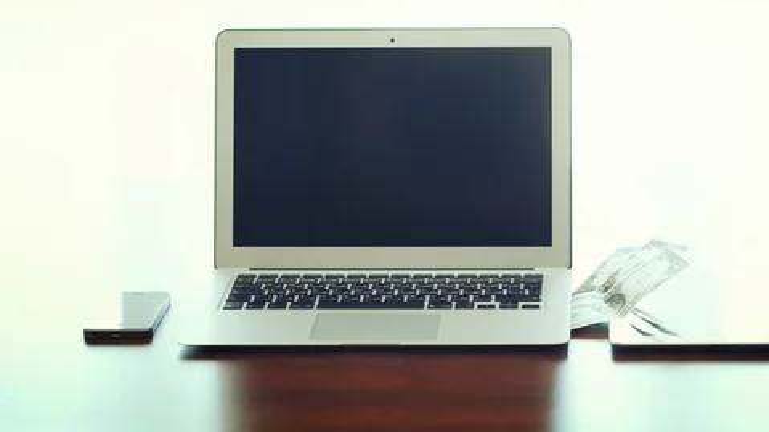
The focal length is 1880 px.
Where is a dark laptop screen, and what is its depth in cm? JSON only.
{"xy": [392, 146], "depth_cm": 170.0}
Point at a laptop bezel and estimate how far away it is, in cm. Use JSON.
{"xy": [394, 254], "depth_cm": 169.0}
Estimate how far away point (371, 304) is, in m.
1.625
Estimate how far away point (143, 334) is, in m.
1.598
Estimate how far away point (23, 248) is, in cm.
182.1
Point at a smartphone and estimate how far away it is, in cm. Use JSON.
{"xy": [130, 317], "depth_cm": 162.4}
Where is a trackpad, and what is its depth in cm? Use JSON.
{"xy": [376, 326], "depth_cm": 158.8}
